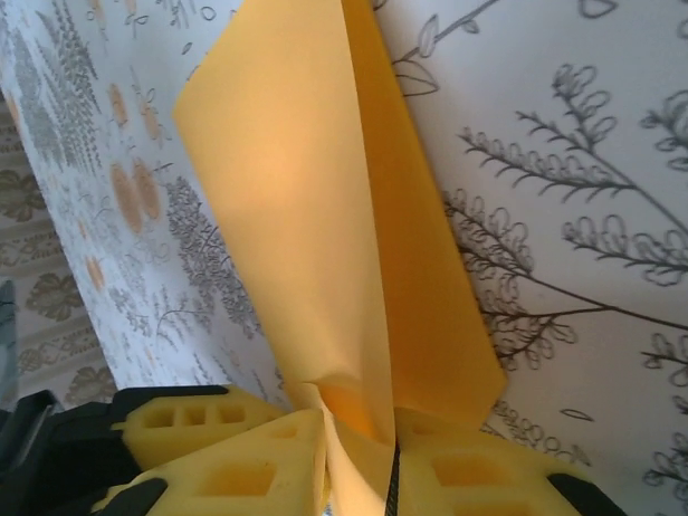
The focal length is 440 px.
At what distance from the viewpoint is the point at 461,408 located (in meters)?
0.088

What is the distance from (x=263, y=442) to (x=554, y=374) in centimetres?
5.1

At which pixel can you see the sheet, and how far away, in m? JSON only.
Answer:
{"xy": [313, 217], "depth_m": 0.103}

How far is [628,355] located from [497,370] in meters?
0.023

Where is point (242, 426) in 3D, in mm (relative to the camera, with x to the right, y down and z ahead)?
(-34, 56, 146)

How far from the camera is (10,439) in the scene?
140mm

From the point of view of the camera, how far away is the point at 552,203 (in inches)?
2.51

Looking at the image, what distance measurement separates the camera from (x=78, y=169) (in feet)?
1.009

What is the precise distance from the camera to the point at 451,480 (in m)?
0.069

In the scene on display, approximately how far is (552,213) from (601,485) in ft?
0.155

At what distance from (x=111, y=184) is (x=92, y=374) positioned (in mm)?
482

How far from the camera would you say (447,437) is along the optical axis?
75 millimetres

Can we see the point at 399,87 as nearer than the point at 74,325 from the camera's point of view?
Yes

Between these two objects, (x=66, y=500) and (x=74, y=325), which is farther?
(x=74, y=325)

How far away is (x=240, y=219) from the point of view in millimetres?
134

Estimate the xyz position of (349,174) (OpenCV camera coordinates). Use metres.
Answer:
(0.001, -0.017, 0.088)

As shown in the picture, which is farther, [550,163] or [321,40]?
[321,40]

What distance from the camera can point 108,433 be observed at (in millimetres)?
135
